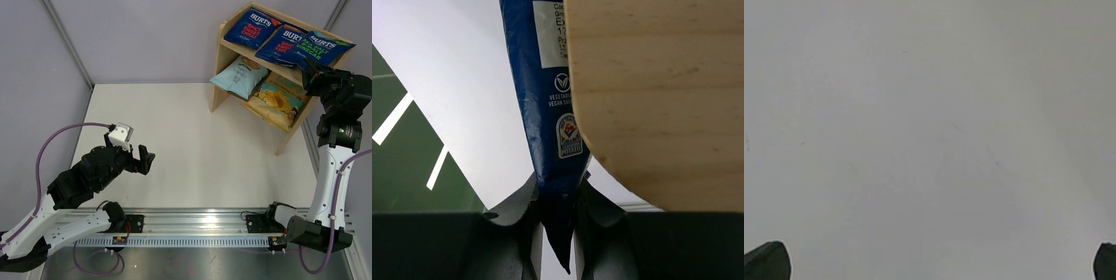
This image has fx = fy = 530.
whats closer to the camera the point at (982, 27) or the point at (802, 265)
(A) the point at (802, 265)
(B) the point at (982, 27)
A
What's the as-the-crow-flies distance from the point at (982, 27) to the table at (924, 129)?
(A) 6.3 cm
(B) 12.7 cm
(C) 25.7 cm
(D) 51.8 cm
B
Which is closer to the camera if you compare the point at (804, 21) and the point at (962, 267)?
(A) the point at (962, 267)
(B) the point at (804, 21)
A
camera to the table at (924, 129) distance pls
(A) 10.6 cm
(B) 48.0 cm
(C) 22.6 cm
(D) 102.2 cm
B
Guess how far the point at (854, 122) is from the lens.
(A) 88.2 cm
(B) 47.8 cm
B
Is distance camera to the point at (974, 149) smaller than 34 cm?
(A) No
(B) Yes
A
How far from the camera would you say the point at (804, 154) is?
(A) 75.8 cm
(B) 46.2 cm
B
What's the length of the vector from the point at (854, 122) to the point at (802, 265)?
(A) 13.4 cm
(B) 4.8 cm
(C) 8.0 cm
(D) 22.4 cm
A
